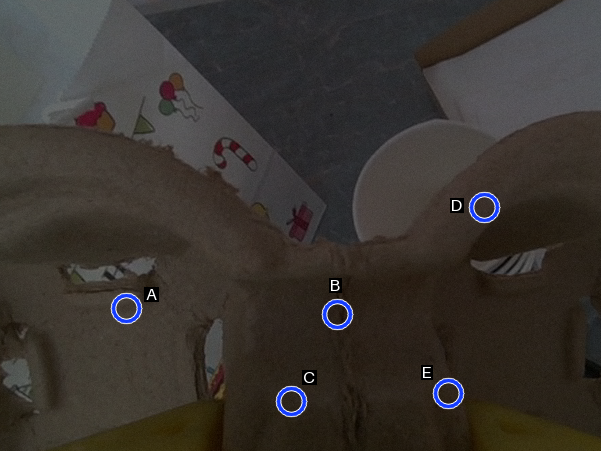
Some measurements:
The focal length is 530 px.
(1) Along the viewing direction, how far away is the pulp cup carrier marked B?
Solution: 7.5 cm.
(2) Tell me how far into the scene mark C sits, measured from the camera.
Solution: 7.5 cm.
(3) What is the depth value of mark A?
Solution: 10.7 cm.
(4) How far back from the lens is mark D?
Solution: 7.3 cm.
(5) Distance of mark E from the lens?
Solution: 7.6 cm.
